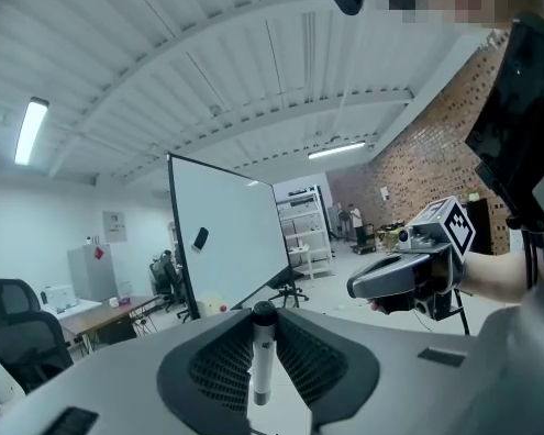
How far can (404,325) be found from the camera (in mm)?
1244

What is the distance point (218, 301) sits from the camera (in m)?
0.687

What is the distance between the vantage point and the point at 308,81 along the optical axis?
5.854 feet

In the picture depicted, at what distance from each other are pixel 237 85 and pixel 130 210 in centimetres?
321.4

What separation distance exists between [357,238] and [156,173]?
554.7 centimetres

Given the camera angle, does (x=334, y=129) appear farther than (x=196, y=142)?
Yes

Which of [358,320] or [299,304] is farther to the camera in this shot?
[299,304]

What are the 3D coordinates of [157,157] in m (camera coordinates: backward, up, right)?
(-2.631, 1.142, -2.121)

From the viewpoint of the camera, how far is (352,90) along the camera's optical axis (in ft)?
6.635

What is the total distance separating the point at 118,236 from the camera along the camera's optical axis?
2.454m

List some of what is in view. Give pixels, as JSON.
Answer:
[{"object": "white marker", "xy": [262, 361]}]

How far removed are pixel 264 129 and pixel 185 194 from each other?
2171mm

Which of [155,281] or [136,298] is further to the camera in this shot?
[155,281]

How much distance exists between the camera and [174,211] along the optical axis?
27.81 inches

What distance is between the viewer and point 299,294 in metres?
2.575

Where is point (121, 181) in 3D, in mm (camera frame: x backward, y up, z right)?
(-2753, 797, -3202)

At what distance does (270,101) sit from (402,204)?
327.5 centimetres

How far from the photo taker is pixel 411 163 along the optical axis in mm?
2508
